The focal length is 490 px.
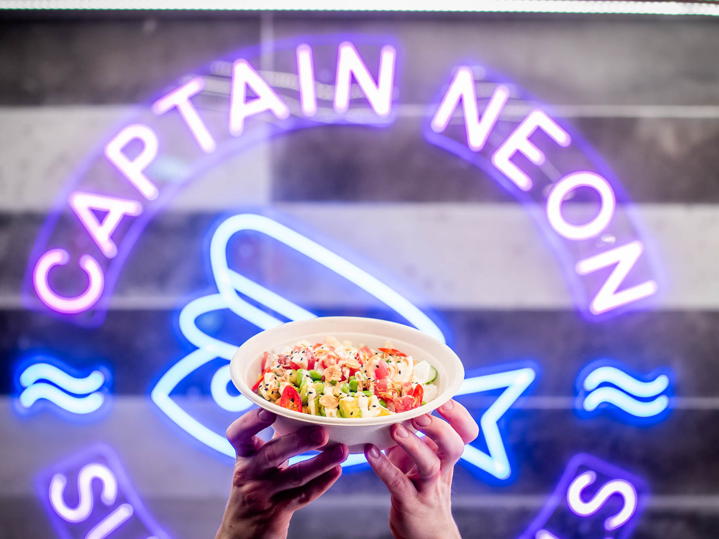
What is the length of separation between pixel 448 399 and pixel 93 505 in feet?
7.49

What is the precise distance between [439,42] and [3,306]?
2.53 meters

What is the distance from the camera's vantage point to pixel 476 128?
2.31 metres

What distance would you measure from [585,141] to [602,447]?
1.54m

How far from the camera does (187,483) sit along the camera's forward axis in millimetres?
2528

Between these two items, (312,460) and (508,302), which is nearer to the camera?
(312,460)

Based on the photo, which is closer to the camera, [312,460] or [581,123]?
[312,460]

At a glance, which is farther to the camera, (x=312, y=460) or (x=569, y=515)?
(x=569, y=515)

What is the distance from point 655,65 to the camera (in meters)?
2.38

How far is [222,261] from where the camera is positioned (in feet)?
7.80

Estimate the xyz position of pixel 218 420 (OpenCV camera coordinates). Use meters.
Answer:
(-0.70, 0.76, 2.44)

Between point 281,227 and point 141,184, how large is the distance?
2.29ft

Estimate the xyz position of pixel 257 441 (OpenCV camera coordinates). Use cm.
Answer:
(-24, 40, 114)

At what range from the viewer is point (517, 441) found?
8.12ft

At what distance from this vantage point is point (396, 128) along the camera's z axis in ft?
7.77

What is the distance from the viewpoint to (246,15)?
2.32 meters

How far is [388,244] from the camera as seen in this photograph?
2406mm

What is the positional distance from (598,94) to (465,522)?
2.25 metres

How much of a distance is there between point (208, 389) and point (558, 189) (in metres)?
1.97

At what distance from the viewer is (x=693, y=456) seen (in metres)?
2.52

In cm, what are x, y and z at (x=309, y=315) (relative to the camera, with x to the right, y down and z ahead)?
(-25, 22, 240)
